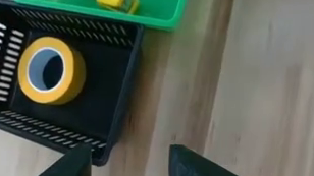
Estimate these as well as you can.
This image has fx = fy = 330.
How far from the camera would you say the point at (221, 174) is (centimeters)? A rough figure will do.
8 centimeters.

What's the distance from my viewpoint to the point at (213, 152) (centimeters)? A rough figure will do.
28 centimeters.

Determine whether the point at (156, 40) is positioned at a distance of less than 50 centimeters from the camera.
Yes.

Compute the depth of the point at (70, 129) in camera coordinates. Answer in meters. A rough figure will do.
0.30 meters.

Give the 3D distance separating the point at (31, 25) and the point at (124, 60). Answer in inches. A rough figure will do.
4 inches.

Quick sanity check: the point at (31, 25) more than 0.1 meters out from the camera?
Yes.

